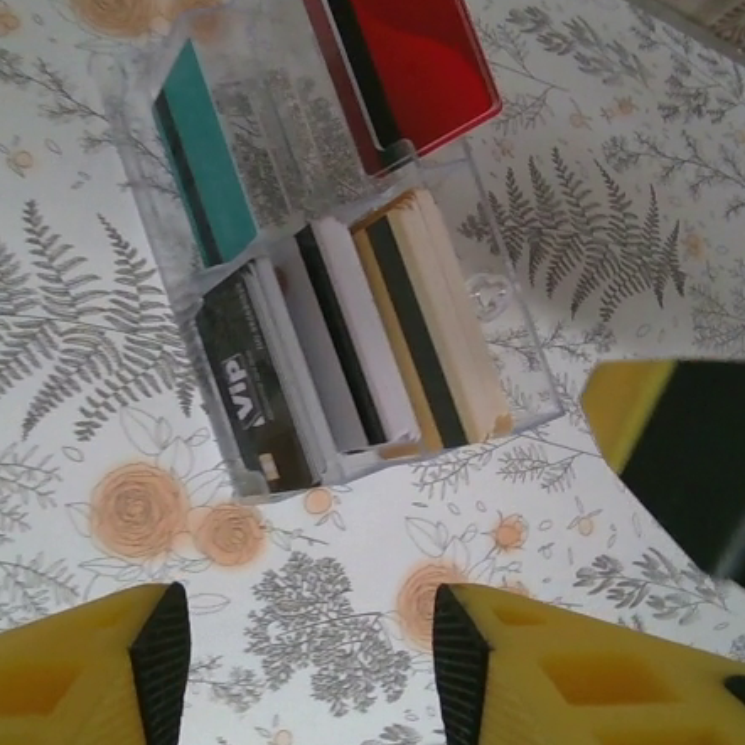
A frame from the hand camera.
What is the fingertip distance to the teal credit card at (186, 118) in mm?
237 mm
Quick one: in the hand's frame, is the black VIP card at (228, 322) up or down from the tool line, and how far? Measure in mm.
down by 25 mm
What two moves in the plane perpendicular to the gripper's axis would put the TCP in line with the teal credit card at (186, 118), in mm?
left by 50 mm, then up by 48 mm
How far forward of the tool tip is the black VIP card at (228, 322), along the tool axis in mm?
177 mm
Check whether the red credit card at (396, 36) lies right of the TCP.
yes
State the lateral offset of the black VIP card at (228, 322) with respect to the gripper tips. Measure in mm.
left by 31 mm
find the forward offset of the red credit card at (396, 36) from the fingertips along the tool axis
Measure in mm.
201 mm
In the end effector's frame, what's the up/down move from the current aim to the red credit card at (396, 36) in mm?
up by 79 mm
